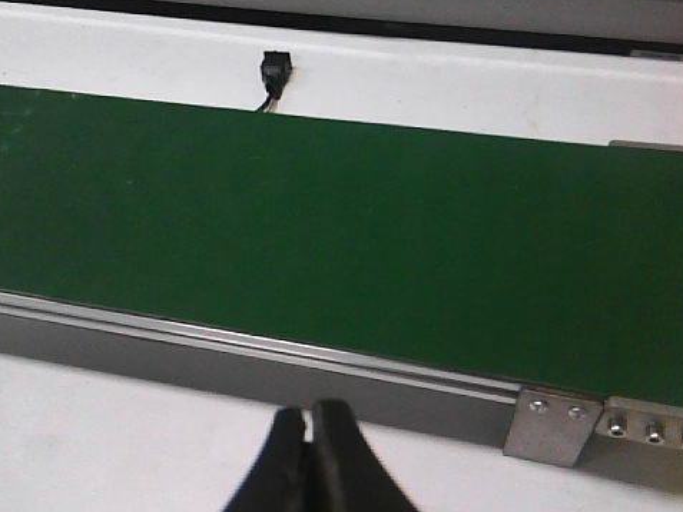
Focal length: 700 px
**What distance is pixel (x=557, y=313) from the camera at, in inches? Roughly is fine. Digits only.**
12

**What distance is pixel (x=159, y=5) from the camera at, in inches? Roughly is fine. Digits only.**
24

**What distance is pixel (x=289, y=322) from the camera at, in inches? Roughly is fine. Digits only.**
13

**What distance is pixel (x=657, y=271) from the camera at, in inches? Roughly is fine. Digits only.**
13

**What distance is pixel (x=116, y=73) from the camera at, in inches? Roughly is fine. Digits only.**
22

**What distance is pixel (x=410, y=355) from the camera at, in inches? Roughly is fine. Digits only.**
12

